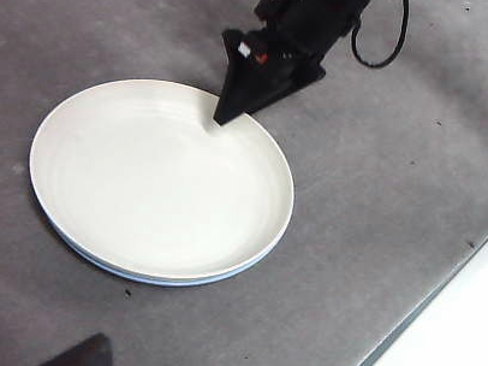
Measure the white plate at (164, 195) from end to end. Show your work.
Physical size ≈ 20.6 cm
Edge pixels: (33, 182), (291, 182)
Size in pixels = 291 - 33 = 258 px
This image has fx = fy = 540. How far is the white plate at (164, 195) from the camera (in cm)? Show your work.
Depth = focal length * physical size / size in pixels = 540 * 20.6 / 258 = 43.1 cm
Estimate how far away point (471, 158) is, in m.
0.612
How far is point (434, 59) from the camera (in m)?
0.696
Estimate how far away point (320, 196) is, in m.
0.512
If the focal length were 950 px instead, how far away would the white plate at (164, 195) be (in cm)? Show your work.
Depth = focal length * physical size / size in pixels = 950 * 20.6 / 258 = 75.9 cm
